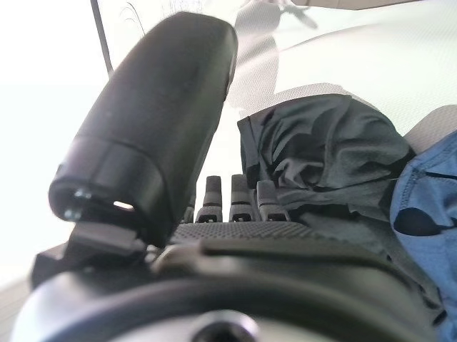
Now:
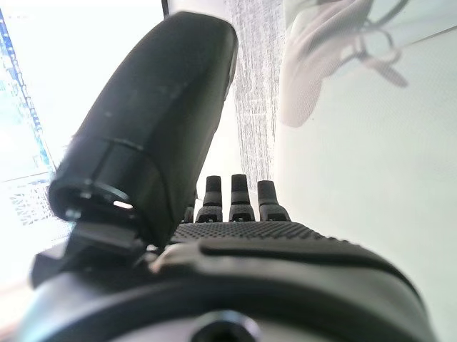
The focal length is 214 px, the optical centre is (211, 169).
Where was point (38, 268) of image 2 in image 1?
on the gripper
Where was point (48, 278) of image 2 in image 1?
on the gripper
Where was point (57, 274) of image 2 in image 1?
on the gripper
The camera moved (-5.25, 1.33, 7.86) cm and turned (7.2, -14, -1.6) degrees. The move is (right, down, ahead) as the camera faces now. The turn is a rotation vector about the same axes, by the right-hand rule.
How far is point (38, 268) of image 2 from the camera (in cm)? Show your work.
Same point in image 1: it moves with the camera, so can't triangulate
Depth by eye ~ 5.4 cm
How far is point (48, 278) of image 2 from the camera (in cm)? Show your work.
Same point in image 1: it moves with the camera, so can't triangulate
Depth by eye ~ 5.3 cm
